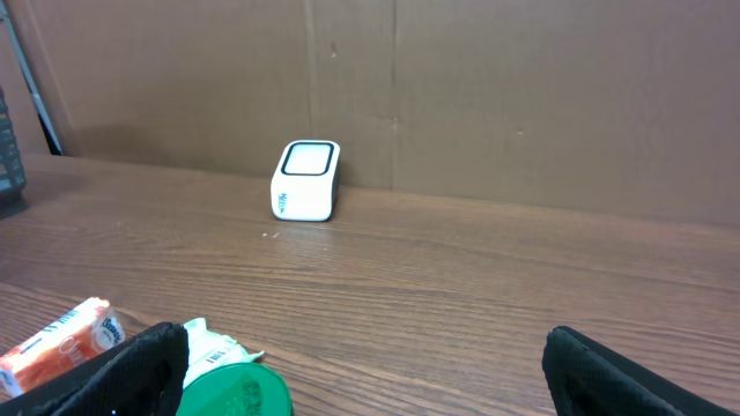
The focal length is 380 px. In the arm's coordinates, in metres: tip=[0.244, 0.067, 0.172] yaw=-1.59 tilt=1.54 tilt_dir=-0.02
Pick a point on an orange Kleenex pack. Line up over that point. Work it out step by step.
Orange Kleenex pack: at (73, 328)
Where the gripper would land: below the picture
Error right in the picture ≈ -0.190 m
Error up in the picture ≈ 0.109 m
Picture right, in the arm's axes = (cos(yaw), sin(yaw)) = (cos(-1.59), sin(-1.59)) = (-0.019, -1.000)
Picture up, in the arm's axes = (-sin(yaw), cos(yaw)) = (1.000, -0.019)
Move = error right × picture right + error up × picture up = -0.190 × (-0.019, -1.000) + 0.109 × (1.000, -0.019) = (0.113, 0.188) m
Target = tip + move = (0.244, 0.067) + (0.113, 0.188) = (0.357, 0.255) m
Length of the move = √(0.113² + 0.188²) = 0.219 m
Lined up before moving (within 0.02 m)? 0.219 ≥ 0.02, so no
